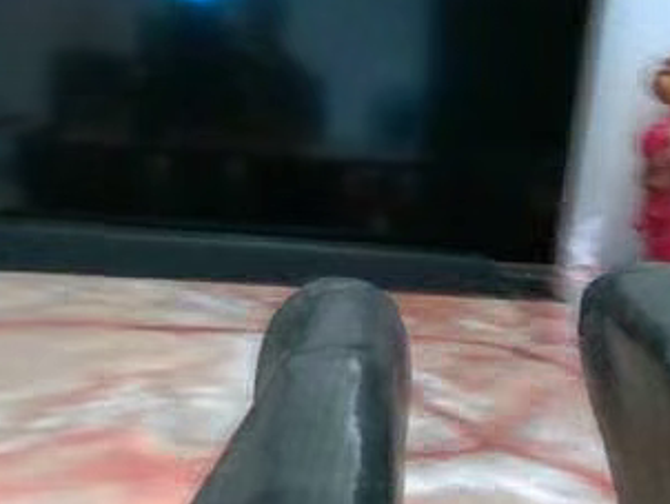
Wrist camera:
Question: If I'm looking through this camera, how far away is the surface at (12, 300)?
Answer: 78.2 centimetres

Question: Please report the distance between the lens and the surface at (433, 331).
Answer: 75.9 centimetres

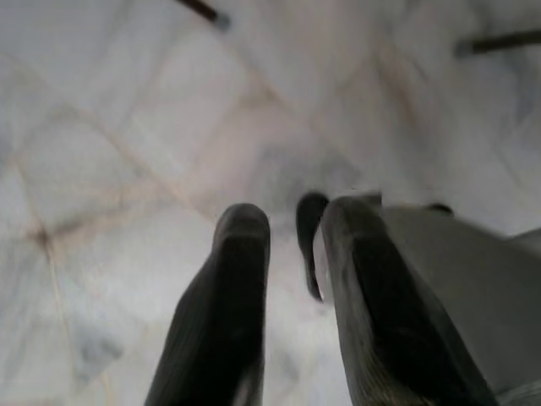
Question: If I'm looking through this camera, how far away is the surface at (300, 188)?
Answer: 64.3 centimetres

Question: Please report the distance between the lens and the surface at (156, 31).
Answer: 62.2 centimetres

